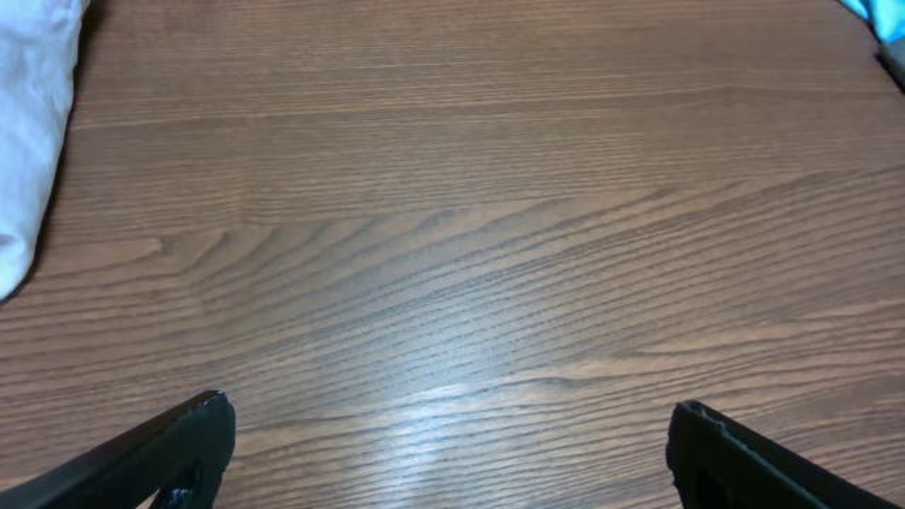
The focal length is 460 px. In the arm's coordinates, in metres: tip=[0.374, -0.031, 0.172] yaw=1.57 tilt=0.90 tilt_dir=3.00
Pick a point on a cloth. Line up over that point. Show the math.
Cloth: pixel (38, 69)
Going straight down, the gripper lands at: (393, 449)
Gap right in the image: about -0.224 m
Gap up in the image: about 0.201 m
Image right, in the arm's axes = (cos(yaw), sin(yaw)) = (cos(1.57), sin(1.57)) = (0.001, 1.000)
Image up, in the arm's axes = (-sin(yaw), cos(yaw)) = (-1.000, 0.001)
Move = gap right * image right + gap up * image up = -0.224 * (0.001, 1.000) + 0.201 * (-1.000, 0.001) = (-0.201, -0.224) m
New position = tip + move = (0.374, -0.031) + (-0.201, -0.224) = (0.173, -0.255) m
Distance to move = sqrt((-0.201)^2 + (-0.224)^2) = 0.301 m
Already lined up (within 0.02 m)? 0.301 >= 0.02, so no
